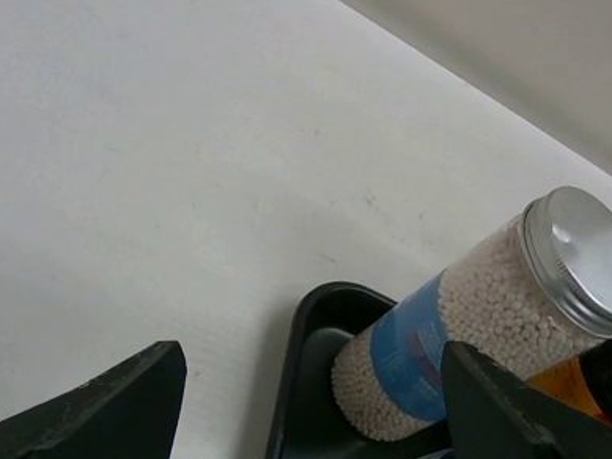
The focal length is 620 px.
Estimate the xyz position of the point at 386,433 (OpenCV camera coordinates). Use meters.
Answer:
(0.040, 0.102, 0.298)

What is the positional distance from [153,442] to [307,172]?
0.939 feet

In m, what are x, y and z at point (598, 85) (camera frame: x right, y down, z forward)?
(0.281, -0.138, 0.590)

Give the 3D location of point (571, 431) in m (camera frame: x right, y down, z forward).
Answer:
(0.038, 0.029, 0.084)

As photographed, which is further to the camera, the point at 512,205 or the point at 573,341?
the point at 512,205

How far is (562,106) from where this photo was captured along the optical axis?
611 millimetres

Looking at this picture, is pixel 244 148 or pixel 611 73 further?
pixel 611 73

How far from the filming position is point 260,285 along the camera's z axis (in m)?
0.327

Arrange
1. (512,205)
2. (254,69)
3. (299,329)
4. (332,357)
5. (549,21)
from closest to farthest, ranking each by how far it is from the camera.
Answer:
(299,329)
(332,357)
(254,69)
(512,205)
(549,21)

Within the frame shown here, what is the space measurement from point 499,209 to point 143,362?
1.345 feet

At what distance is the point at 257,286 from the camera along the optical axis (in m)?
0.326

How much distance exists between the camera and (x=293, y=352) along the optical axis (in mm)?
285

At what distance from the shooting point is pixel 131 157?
0.331 metres

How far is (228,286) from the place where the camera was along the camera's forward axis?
1.038ft

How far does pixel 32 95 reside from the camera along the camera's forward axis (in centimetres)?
32.2

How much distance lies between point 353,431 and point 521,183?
0.312 metres

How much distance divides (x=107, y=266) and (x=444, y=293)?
15.5cm

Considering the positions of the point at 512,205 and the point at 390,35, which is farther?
the point at 390,35

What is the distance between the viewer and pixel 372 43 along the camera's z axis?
52.4 cm

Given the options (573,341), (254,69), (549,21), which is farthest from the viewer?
(549,21)

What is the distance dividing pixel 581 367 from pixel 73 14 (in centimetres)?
33.3

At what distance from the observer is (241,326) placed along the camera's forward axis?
0.307 meters

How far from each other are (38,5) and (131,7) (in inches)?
2.29
